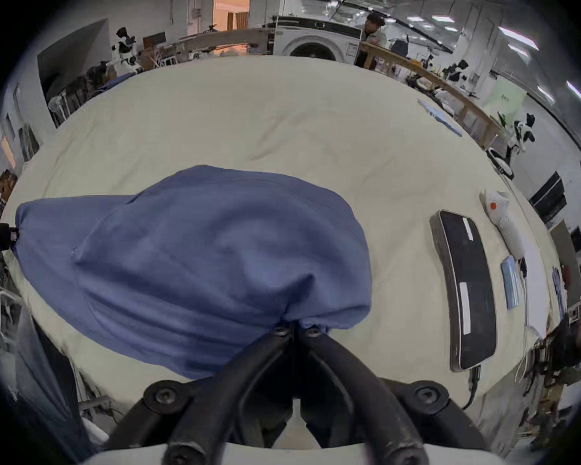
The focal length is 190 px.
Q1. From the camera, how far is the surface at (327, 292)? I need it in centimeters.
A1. 10

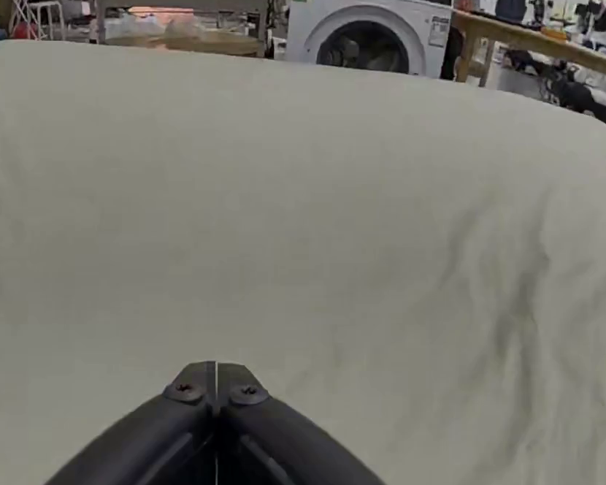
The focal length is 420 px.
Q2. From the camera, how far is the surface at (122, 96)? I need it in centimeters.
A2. 57

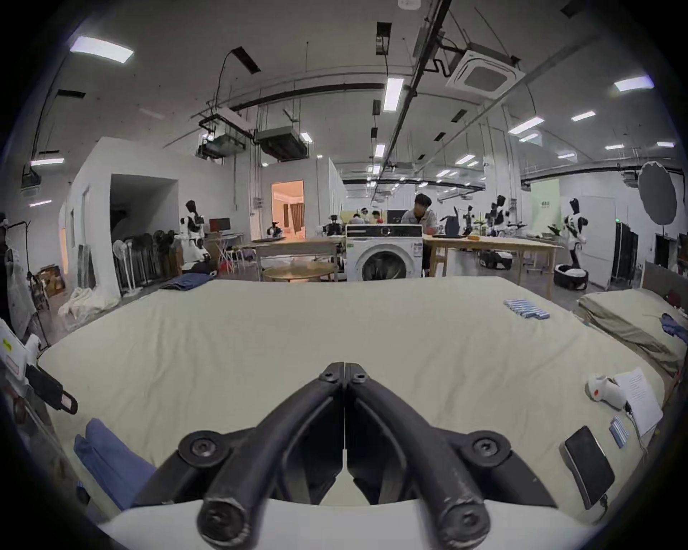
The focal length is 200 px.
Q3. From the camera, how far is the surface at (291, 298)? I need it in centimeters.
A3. 82

